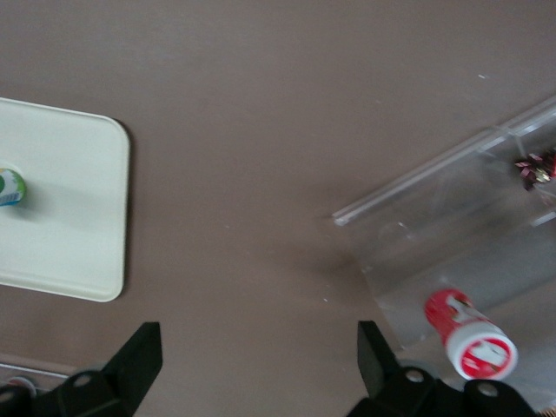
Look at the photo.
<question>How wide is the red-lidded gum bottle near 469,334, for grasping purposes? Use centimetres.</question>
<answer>About 5.2 centimeters</answer>
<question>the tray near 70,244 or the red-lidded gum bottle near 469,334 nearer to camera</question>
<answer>The red-lidded gum bottle</answer>
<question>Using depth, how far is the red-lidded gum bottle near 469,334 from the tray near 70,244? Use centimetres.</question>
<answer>About 50.6 centimeters</answer>
